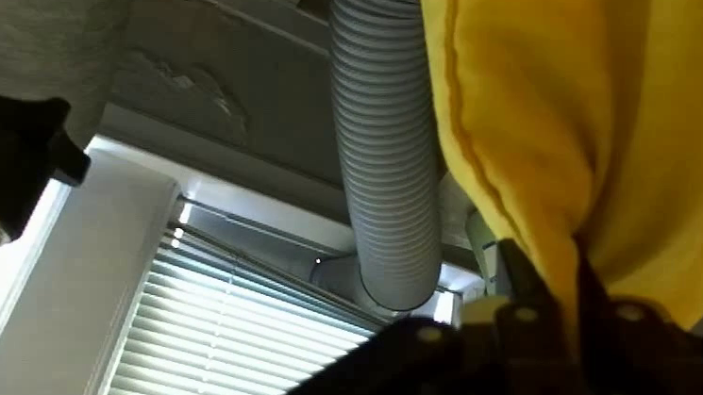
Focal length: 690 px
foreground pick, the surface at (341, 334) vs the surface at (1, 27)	The surface at (1, 27).
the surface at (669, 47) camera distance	15.5 cm.
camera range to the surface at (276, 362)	115.0 cm.
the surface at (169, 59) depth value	140.2 cm.
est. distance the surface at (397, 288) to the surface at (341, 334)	20.6 cm.
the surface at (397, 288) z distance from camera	107.0 cm.
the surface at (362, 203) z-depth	94.4 cm.
